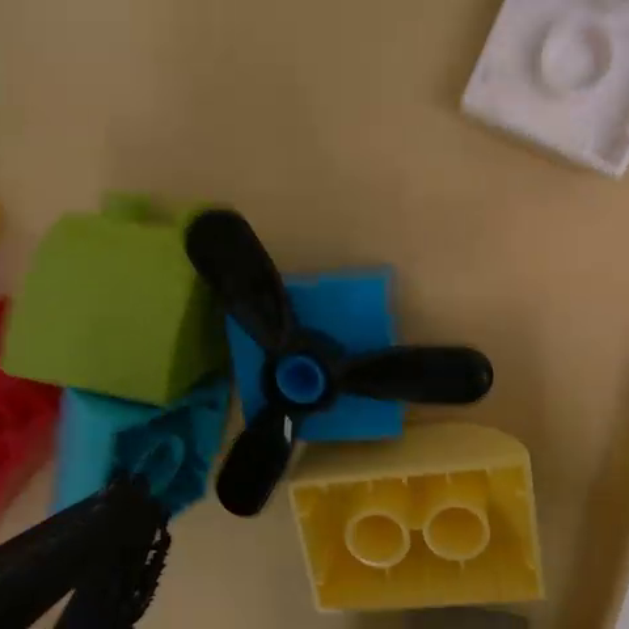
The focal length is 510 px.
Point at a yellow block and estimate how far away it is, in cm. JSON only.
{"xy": [418, 519], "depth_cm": 10.2}
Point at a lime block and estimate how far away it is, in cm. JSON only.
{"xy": [113, 299], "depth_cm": 9.2}
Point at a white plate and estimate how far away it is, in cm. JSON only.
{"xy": [578, 72], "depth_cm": 9.2}
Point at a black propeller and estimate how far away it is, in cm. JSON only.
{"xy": [305, 378], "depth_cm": 9.4}
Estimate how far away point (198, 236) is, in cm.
8.8
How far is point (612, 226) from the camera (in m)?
0.106
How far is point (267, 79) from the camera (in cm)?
10.7
